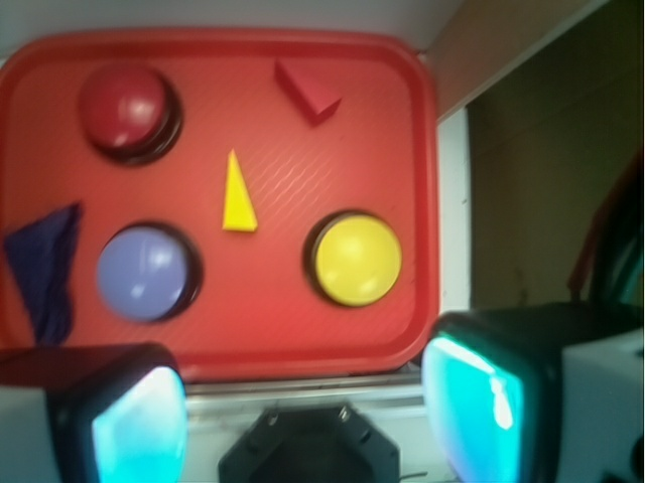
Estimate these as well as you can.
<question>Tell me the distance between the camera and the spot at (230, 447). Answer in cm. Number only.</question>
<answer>28.3</answer>
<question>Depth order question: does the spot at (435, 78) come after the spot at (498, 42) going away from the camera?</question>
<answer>Yes</answer>
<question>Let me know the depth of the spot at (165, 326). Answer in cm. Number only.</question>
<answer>28.5</answer>
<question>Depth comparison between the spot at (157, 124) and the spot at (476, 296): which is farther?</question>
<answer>spot at (476, 296)</answer>
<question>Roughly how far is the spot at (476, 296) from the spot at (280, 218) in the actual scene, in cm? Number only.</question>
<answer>20.8</answer>
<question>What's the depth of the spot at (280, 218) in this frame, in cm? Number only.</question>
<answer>29.8</answer>
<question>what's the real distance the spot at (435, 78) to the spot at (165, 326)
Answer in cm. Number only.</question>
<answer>33.2</answer>
